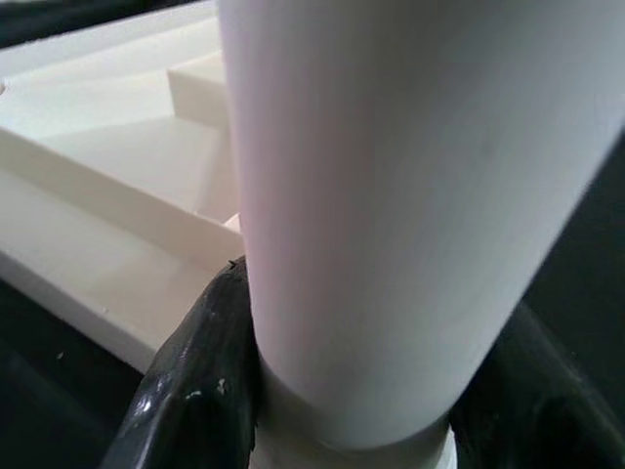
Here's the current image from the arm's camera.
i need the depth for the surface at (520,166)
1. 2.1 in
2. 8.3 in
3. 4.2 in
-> 1
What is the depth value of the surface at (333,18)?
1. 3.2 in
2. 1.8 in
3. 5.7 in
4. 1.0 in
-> 2
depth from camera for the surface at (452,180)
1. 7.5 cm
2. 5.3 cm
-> 2
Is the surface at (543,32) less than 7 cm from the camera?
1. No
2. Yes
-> 2
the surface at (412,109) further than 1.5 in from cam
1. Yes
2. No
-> 1
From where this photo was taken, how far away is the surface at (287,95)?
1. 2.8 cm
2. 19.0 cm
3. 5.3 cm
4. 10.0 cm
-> 3
